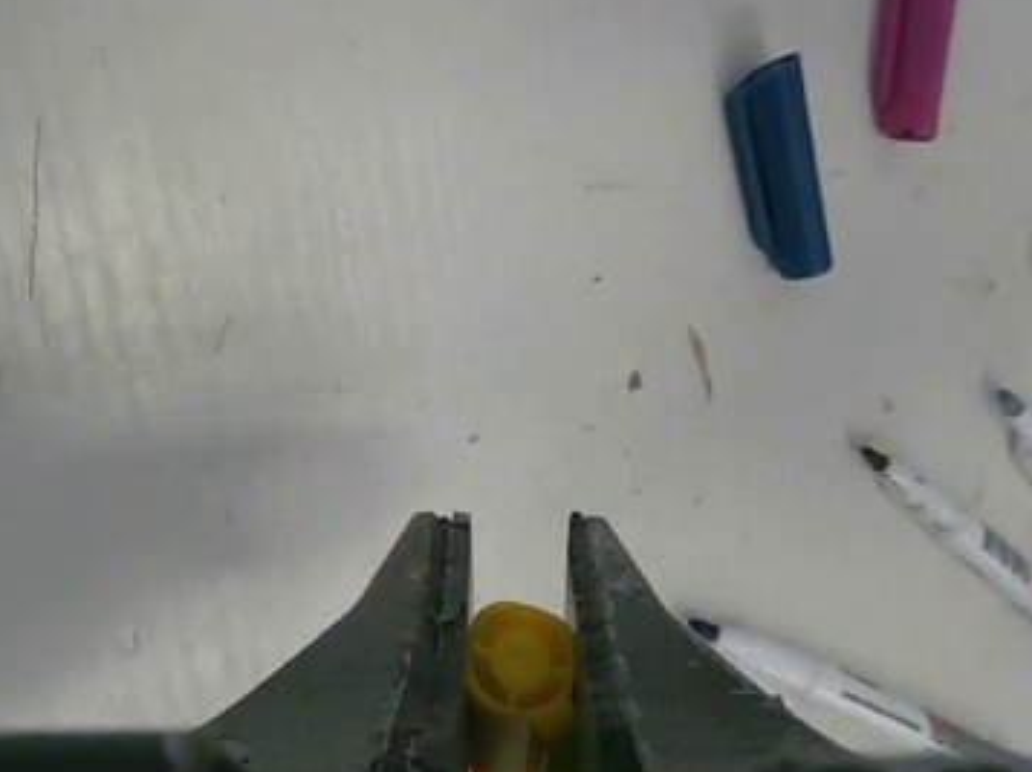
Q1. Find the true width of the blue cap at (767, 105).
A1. 0.014 m.

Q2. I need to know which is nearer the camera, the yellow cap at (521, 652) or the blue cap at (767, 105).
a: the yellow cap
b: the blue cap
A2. a

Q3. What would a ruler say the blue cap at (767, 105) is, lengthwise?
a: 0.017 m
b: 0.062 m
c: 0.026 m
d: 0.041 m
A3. d

